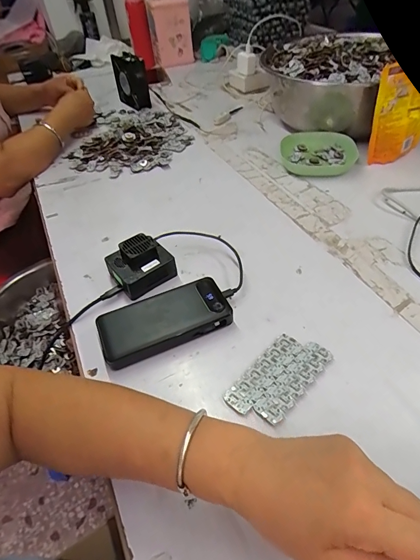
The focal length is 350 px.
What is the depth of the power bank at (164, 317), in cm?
43.8
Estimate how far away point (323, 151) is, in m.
0.697
